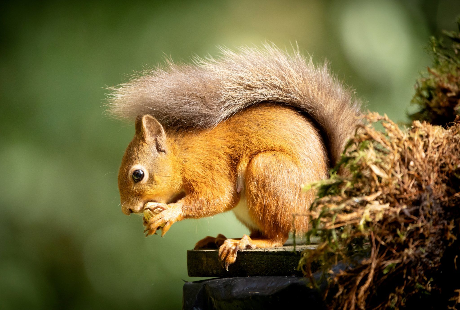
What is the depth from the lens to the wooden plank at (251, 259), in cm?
323.1
